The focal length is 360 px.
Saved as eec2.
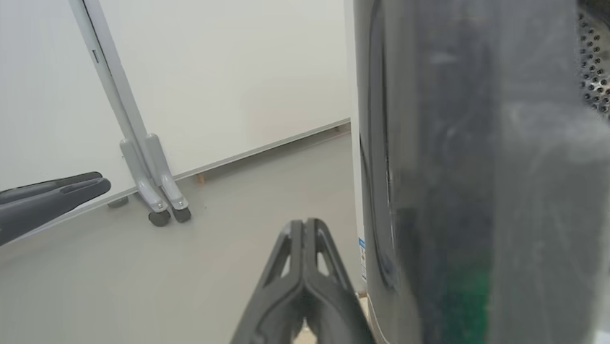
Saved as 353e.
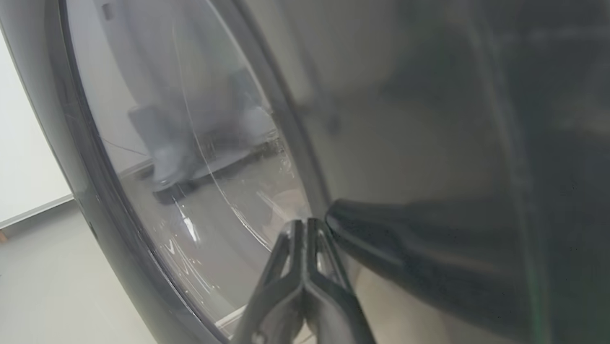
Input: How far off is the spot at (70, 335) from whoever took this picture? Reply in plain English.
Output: That's 68.9 centimetres.
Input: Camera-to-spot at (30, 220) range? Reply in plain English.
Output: 103.8 centimetres or so.
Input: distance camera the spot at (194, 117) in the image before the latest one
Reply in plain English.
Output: Looks like 117.9 centimetres.
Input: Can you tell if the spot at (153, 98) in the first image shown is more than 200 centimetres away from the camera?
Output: nope
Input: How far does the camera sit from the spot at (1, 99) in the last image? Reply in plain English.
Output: 88.5 centimetres.
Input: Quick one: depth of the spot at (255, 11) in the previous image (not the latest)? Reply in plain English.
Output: It's roughly 110.7 centimetres from the lens.
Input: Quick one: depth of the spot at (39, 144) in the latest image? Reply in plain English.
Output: Looks like 97.1 centimetres.
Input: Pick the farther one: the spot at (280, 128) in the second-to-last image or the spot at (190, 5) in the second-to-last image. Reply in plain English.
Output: The spot at (280, 128) in the second-to-last image, I'd say.
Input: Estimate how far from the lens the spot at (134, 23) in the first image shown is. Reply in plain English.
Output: The spot at (134, 23) in the first image shown sits about 100.9 centimetres away.
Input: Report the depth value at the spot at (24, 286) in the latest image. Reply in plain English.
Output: 80.9 centimetres from the camera.
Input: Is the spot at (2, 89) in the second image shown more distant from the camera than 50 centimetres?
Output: yep
